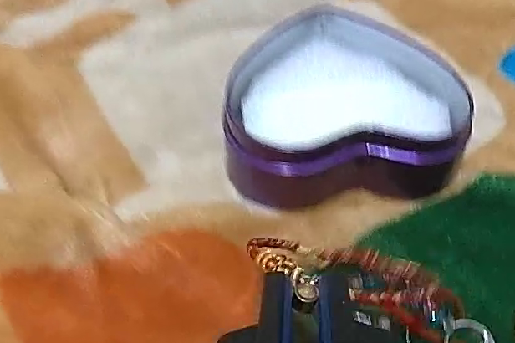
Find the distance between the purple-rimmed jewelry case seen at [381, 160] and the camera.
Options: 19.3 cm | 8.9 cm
19.3 cm
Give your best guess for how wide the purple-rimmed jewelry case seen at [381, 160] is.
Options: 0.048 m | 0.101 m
0.101 m
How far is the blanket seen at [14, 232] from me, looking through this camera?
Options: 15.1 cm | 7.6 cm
15.1 cm
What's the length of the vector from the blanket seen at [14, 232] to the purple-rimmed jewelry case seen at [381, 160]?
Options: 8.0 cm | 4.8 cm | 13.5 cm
13.5 cm
